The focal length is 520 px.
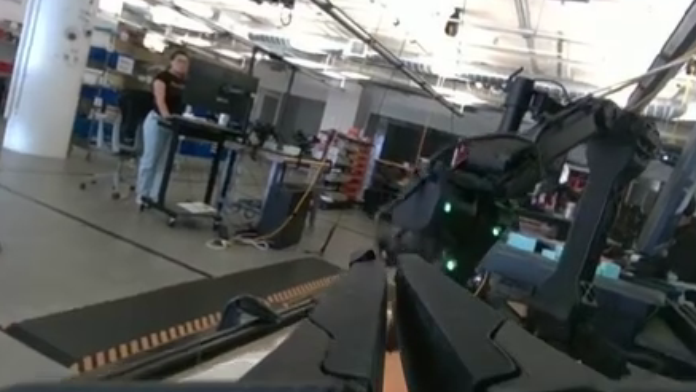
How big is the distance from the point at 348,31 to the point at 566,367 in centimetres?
560.4

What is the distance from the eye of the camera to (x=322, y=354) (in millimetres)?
65

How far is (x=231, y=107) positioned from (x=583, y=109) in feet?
14.272

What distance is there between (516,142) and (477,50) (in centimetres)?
505.4

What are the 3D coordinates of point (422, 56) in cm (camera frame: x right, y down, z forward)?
(79.3, -147.7, 544.4)

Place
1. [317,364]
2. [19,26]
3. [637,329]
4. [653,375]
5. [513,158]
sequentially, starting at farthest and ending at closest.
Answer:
1. [19,26]
2. [637,329]
3. [653,375]
4. [513,158]
5. [317,364]

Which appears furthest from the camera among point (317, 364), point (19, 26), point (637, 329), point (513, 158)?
point (19, 26)

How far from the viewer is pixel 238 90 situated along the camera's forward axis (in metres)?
4.697

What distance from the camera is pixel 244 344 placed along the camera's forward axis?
0.657 meters

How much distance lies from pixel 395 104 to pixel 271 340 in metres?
4.916

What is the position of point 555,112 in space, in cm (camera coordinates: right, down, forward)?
(24.0, -9.7, 59.5)

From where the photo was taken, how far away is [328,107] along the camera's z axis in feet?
18.127

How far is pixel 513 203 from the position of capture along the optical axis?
55.9 cm

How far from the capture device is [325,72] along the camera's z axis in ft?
18.188

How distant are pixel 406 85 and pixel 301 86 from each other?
44.48 inches

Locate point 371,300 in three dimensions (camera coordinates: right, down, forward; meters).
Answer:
(0.004, 0.016, 0.081)

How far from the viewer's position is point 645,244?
1097 millimetres

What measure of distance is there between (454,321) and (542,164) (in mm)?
532

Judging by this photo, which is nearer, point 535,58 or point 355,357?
point 355,357

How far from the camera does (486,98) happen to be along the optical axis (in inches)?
213.71

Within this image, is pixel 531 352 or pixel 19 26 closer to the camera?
pixel 531 352

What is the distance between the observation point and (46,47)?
16.155ft

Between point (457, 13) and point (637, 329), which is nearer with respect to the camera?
point (637, 329)
